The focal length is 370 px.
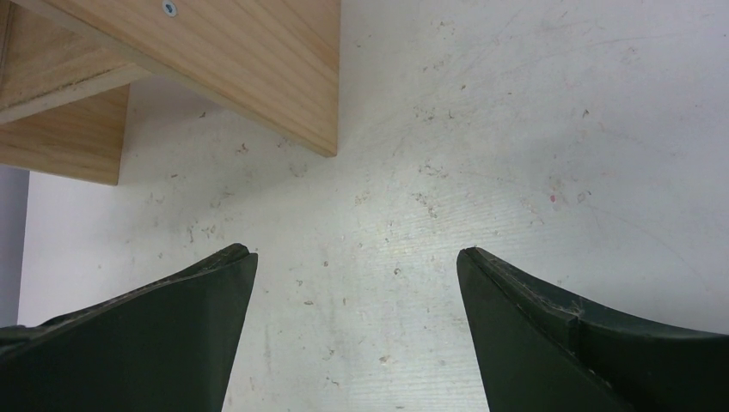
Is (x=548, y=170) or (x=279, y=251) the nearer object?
(x=548, y=170)

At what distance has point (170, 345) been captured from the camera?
0.09 metres

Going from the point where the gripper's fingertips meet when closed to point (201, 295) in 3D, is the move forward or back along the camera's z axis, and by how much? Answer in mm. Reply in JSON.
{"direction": "back", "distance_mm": 49}

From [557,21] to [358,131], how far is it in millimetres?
207

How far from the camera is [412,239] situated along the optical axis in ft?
1.15

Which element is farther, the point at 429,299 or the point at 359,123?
the point at 359,123

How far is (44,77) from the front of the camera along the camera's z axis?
0.27 m

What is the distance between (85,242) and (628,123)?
0.72 meters

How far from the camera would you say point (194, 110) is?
51.8cm

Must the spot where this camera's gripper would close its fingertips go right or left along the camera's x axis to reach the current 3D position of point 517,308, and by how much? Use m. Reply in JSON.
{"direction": "right", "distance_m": 0.043}

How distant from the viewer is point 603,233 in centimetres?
28.5

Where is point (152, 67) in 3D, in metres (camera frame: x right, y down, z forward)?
(-0.126, -0.083, 0.222)

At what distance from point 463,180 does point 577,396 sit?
11.06 inches

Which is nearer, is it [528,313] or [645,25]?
[528,313]

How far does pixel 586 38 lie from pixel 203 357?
0.36 m

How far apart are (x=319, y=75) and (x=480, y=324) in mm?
321

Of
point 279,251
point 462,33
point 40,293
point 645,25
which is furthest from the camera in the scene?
point 40,293

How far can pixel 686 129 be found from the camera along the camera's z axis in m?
0.27

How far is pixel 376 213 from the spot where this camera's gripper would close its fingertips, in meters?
0.22

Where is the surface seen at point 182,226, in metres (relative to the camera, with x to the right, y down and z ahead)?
(-0.237, 0.028, 0.492)

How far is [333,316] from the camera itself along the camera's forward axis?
1.231 ft

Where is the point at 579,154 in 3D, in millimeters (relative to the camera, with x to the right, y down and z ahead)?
(177, -41, 301)

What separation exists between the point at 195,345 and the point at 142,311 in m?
0.02

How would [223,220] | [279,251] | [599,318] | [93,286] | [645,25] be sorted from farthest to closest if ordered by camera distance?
[93,286]
[223,220]
[279,251]
[645,25]
[599,318]

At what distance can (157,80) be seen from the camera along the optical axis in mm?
567

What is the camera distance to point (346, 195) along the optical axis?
1.280ft

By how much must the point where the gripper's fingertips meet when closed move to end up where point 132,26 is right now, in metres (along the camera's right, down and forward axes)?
(-0.123, -0.117, 0.054)
